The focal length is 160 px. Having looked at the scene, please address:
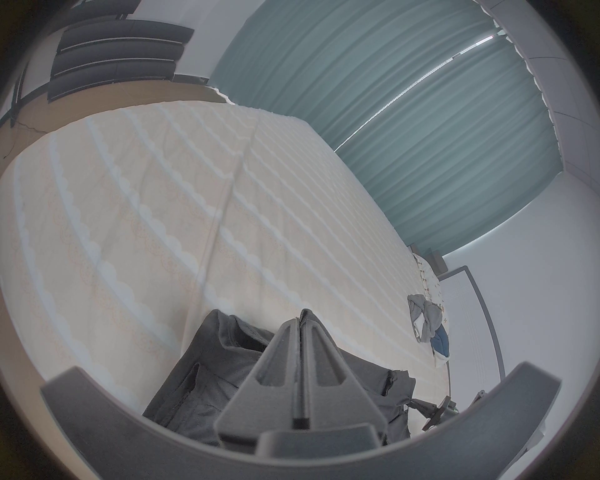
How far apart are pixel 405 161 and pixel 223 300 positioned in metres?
1.61

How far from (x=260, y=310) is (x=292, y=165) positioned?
0.43 m

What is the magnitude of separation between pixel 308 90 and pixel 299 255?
5.116ft

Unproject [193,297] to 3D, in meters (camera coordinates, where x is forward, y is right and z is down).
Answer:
(0.156, -0.118, 0.064)

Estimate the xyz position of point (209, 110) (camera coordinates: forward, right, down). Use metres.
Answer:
(0.334, -0.246, -0.356)

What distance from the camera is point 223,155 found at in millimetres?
299

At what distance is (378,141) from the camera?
116.3 cm

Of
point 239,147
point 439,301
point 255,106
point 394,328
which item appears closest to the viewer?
point 239,147

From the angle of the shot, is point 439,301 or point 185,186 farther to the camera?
point 439,301

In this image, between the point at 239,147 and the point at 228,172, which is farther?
the point at 239,147

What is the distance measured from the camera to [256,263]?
23.6 centimetres

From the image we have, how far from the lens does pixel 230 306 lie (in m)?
0.18

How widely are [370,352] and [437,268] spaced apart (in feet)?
5.83

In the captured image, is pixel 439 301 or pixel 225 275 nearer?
pixel 225 275

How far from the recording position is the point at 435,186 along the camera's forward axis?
117.3cm

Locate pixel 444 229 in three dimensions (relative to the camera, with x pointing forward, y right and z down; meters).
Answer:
(1.359, 1.539, -0.112)

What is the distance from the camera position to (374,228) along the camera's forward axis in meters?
0.77

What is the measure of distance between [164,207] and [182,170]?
0.277ft

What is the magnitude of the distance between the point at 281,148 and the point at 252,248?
0.41m

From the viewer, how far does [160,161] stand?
0.634ft

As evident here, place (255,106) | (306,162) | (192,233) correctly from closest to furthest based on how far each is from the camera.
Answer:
(192,233)
(306,162)
(255,106)

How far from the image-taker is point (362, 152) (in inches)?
49.70

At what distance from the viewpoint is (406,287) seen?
72.2 centimetres
